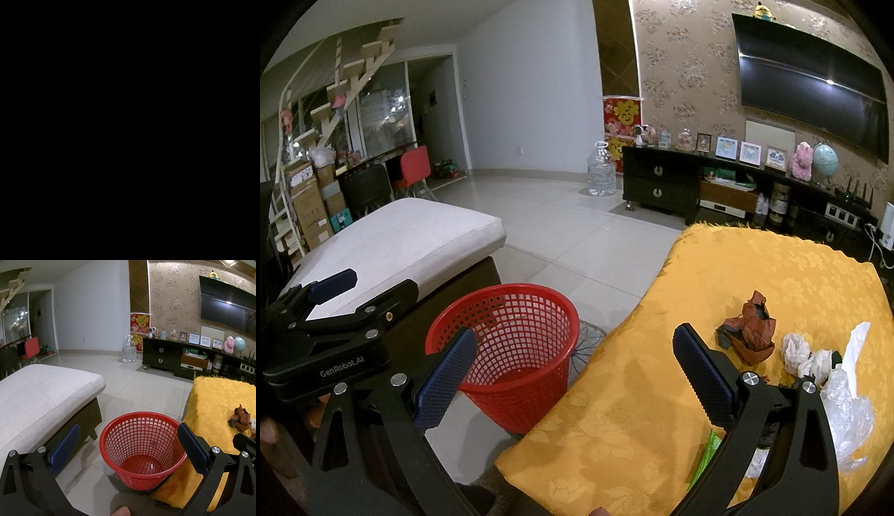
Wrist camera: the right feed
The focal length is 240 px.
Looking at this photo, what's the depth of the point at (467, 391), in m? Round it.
The z-distance from the camera to the point at (467, 391) is 0.21 m.
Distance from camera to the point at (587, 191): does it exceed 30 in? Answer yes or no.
yes
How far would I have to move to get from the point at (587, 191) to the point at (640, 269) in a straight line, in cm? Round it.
In the real scene, the point at (587, 191) and the point at (640, 269) are separated by 115 cm, point to point.
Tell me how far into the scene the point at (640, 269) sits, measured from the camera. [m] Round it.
The point at (640, 269) sits 1.07 m from the camera.
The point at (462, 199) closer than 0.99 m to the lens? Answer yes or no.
no
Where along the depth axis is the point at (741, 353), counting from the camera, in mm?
The point at (741, 353) is at a depth of 224 mm.
